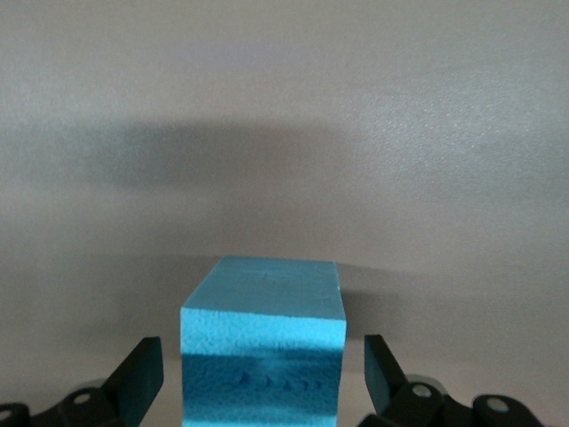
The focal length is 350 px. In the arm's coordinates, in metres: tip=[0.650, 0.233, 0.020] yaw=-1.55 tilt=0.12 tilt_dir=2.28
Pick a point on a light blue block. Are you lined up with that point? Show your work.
Light blue block: pixel (264, 351)
Spot straight below the gripper: (263, 340)
Offset right in the image ≈ 0.005 m
Offset up in the image ≈ 0.018 m (as if seen from straight overhead; perspective puts the point's pixel below the landing spot)
Image right, in the arm's axes = (cos(yaw), sin(yaw)) = (cos(-1.55), sin(-1.55)) = (0.021, -1.000)
Image up, in the arm's axes = (-sin(yaw), cos(yaw)) = (1.000, 0.021)
Move = offset right × image right + offset up × image up = 0.005 × (0.021, -1.000) + 0.018 × (1.000, 0.021) = (0.018, -0.005) m
New position = tip + move = (0.650, 0.233) + (0.018, -0.005) = (0.668, 0.228) m
Length of the move = √(0.018² + (-0.005)²) = 0.019 m
Lined up (within 0.02 m)? 0.019 < 0.02, so yes
